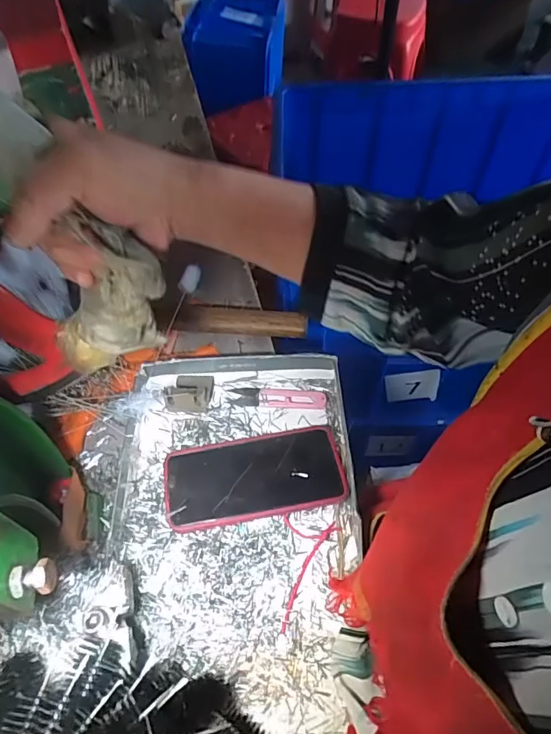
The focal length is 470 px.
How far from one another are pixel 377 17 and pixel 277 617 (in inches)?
76.99

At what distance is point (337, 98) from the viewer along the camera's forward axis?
81.7cm

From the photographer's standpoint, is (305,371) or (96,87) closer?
(305,371)

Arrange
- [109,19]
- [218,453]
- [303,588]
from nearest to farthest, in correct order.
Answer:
[303,588] < [218,453] < [109,19]

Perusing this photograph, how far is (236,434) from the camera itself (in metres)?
0.468

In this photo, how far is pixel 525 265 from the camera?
0.268 m

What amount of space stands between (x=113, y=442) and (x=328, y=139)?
68.6 cm

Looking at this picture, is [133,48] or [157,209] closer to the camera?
[157,209]

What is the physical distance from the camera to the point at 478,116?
0.854m

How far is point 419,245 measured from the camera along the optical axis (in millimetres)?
326

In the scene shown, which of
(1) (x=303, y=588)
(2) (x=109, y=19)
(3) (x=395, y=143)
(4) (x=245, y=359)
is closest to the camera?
(1) (x=303, y=588)

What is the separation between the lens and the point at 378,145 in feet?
2.915

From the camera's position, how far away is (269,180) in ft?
0.998

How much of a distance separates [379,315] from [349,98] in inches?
24.32

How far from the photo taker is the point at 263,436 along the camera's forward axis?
46.1 cm

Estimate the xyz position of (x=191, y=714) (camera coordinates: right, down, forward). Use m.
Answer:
(-0.058, 0.239, 0.313)

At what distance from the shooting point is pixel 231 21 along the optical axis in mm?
1305

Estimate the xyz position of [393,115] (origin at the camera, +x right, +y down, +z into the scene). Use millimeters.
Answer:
(204, -435, 837)

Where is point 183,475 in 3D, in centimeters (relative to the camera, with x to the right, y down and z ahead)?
(-8.4, 10.0, 42.5)

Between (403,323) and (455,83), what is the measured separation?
673 millimetres

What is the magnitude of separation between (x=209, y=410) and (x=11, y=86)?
36.8cm

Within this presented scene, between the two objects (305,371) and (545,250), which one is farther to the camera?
(305,371)

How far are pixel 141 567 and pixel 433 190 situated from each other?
908 mm
